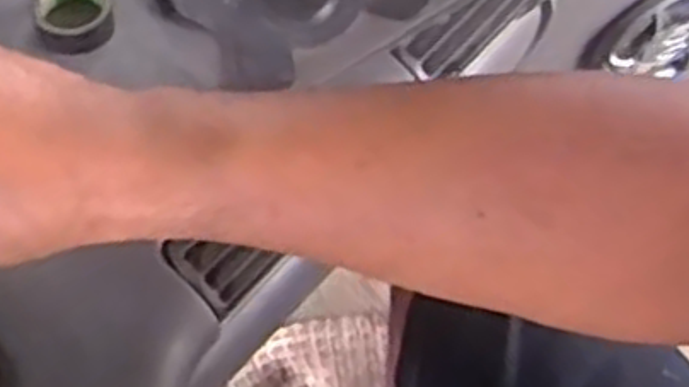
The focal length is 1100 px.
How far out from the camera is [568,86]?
0.382 metres

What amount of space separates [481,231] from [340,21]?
0.744 feet

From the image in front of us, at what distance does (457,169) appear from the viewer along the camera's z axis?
0.374 meters

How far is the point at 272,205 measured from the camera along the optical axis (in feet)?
1.243

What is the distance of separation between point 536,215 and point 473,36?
26.0 cm

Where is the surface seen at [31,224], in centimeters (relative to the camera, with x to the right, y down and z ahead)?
(-10.9, 1.1, 37.5)

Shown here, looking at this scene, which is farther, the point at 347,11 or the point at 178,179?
the point at 347,11

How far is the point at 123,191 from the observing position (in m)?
0.375

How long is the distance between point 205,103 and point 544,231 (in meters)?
0.127

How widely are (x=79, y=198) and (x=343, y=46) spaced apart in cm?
23.2

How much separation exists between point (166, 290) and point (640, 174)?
9.57 inches

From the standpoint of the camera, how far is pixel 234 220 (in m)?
0.382

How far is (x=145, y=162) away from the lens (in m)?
0.374

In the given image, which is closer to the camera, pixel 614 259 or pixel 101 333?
pixel 614 259

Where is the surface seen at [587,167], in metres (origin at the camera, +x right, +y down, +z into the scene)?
(0.080, -0.008, 0.369)

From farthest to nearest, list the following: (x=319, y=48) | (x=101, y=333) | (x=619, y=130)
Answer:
(x=319, y=48) → (x=101, y=333) → (x=619, y=130)

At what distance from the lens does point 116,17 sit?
576 mm

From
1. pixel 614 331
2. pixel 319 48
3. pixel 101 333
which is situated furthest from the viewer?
pixel 319 48

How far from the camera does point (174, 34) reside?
0.570 metres

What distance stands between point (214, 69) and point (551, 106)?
229 millimetres

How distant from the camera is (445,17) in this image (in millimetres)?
597

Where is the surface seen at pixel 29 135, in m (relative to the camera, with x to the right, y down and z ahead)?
(-0.108, -0.020, 0.369)
